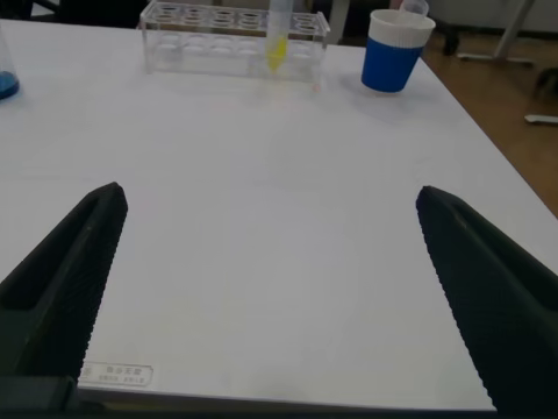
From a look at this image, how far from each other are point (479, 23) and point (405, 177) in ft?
12.168

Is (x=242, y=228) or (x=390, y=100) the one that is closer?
(x=242, y=228)

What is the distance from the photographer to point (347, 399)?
0.219m

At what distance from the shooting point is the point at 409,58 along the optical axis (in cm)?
48.3

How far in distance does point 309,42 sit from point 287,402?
47.2cm

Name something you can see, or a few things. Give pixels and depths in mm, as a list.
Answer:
- table [259,198]: 340 mm

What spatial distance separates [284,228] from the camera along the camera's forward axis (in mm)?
315

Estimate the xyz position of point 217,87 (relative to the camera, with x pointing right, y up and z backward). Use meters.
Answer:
(-0.081, 0.159, -0.491)

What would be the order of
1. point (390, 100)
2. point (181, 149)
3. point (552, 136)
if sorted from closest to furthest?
point (181, 149) → point (390, 100) → point (552, 136)

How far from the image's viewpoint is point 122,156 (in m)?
0.360

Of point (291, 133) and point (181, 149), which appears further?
point (291, 133)

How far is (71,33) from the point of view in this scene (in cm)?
57.4

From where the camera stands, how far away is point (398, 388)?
229 mm

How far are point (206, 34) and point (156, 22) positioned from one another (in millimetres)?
78

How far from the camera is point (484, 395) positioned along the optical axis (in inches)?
9.21

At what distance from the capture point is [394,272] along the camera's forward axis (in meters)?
0.295

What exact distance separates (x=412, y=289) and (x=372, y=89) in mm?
334

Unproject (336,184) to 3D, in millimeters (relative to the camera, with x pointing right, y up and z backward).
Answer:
(54, 24, -368)
